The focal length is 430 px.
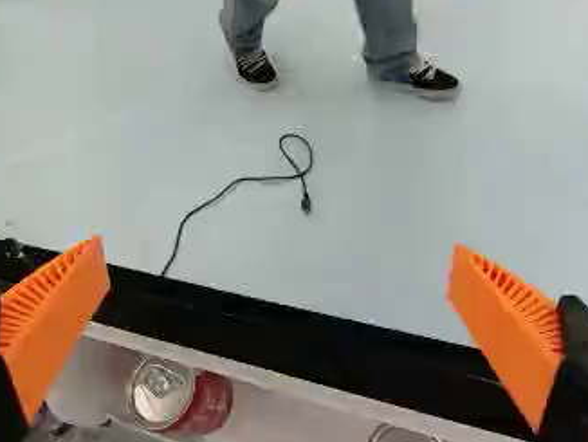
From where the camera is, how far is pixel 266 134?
4.545ft

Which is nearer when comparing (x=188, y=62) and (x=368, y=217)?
(x=368, y=217)

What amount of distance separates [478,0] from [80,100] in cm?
155.1

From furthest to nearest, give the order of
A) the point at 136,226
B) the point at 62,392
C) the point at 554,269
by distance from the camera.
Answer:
the point at 136,226 → the point at 554,269 → the point at 62,392

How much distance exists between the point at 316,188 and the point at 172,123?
587mm

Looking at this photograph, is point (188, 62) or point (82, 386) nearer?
point (82, 386)

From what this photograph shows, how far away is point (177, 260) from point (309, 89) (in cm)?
71.0

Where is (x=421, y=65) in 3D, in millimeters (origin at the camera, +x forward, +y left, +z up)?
(1304, -398, 483)

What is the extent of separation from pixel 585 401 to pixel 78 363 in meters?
0.344

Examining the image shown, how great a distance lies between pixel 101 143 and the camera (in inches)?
58.57

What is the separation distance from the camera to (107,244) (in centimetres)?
130.0

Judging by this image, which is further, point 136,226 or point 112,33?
point 112,33

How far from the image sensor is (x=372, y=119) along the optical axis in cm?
134.2

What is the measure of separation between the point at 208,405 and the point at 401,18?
3.802ft

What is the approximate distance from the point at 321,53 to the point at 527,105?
2.282 feet

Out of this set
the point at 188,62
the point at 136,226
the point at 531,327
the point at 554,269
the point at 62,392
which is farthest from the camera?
the point at 188,62

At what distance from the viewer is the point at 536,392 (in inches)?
5.20

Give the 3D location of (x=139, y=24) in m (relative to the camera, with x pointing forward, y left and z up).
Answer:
(1.769, 0.675, 0.856)

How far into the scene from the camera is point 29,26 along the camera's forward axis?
189.9cm

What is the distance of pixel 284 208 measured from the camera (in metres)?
1.256

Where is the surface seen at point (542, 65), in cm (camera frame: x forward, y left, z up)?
(132.9, -78.6, 49.1)

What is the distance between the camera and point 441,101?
1.329 meters

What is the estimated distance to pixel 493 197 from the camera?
1.162 meters
